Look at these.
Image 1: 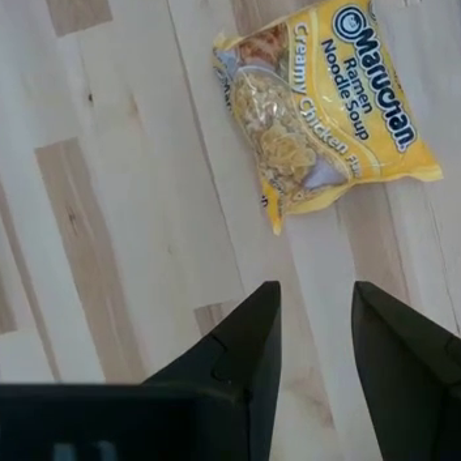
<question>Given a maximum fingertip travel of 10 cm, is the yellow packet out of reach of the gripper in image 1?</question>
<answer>Yes.</answer>
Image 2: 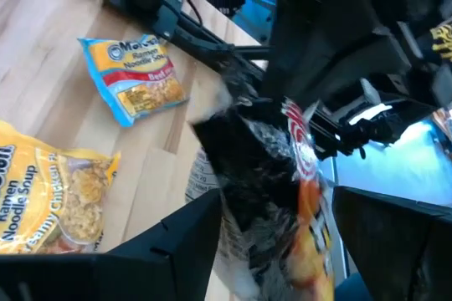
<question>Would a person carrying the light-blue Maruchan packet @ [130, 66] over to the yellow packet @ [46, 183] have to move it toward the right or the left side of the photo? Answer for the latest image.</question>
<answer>Left.</answer>
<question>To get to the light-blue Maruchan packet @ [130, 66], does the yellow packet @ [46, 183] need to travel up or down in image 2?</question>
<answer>Up.</answer>
